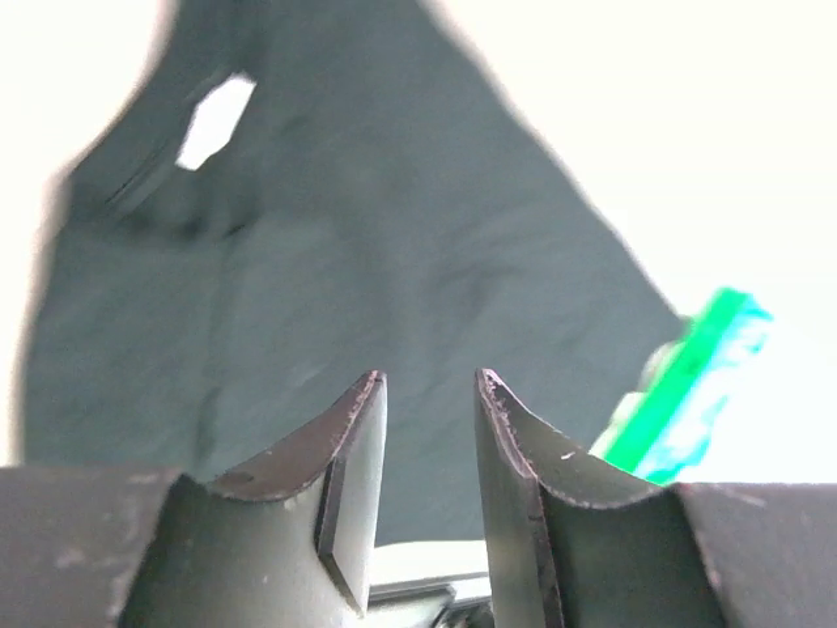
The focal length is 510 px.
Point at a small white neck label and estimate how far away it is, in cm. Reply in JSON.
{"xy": [216, 117], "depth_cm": 23.7}
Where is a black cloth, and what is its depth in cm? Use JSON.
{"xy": [379, 223], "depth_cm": 32.5}
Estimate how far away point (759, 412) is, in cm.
87.8
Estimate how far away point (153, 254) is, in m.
0.245
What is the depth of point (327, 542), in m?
0.067
